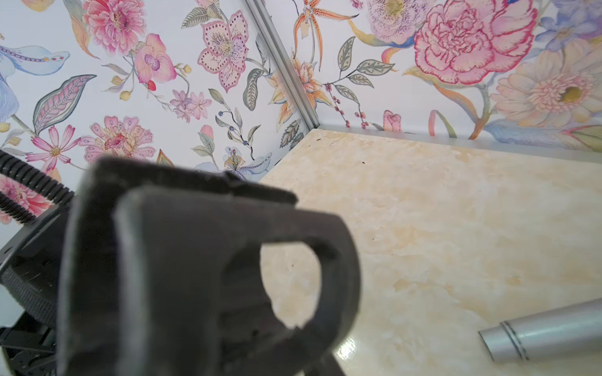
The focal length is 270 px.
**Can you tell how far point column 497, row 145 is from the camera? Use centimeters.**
49.6

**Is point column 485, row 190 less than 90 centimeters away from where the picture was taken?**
Yes.

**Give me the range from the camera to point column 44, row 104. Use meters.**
0.488

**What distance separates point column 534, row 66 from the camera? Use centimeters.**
40.1

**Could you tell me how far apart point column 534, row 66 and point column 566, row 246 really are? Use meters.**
0.217

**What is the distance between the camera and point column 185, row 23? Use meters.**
0.603

